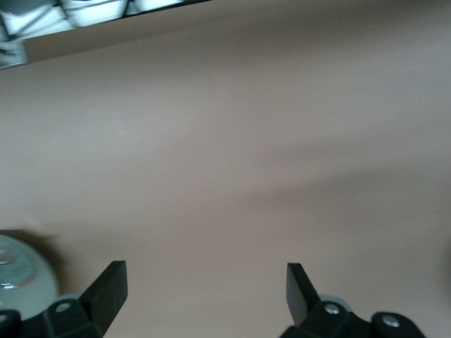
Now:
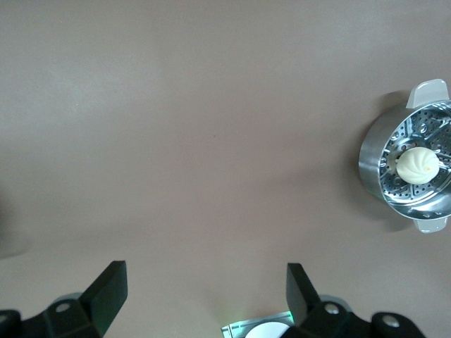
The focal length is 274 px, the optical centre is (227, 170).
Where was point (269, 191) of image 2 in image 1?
[360, 283]
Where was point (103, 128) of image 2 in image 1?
[191, 211]
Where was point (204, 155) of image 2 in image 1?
[293, 242]
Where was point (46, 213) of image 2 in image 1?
hidden
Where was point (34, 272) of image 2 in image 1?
out of view
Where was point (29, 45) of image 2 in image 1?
[130, 129]
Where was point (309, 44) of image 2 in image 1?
[413, 135]
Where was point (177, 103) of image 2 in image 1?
[271, 190]
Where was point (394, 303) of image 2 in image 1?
out of view
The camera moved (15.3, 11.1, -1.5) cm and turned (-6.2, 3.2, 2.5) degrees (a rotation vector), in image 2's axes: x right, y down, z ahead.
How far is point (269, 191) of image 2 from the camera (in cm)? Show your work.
In image 1: (360, 283)
Lens distortion: small
With the camera's turn undone = (360, 283) rotated by (6.2, -3.2, -2.5) degrees = (341, 242)
Disparity in x = 341 − 269 = 72 px
Pixels from centre = 341 − 227 = 114 px
Depth = (focal length × move right − pixels from centre × move ahead) ÷ disparity = (274 × 15.3 − 114 × (-1.5)) ÷ 72 = (4192.2 − (-171)) ÷ 72 = 4363.2 ÷ 72 = 60.6 cm
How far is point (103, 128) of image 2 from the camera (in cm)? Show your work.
In image 1: (191, 211)
Lens distortion: small
With the camera's turn undone = (191, 211) rotated by (6.2, -3.2, -2.5) degrees = (177, 183)
Disparity in x = 177 − 103 = 74 px
Pixels from centre = 177 − 227 = -50 px
Depth = (focal length × move right − pixels from centre × move ahead) ÷ disparity = (274 × 15.3 − (-50) × (-1.5)) ÷ 74 = (4192.2 − 75) ÷ 74 = 4117.2 ÷ 74 = 55.6 cm
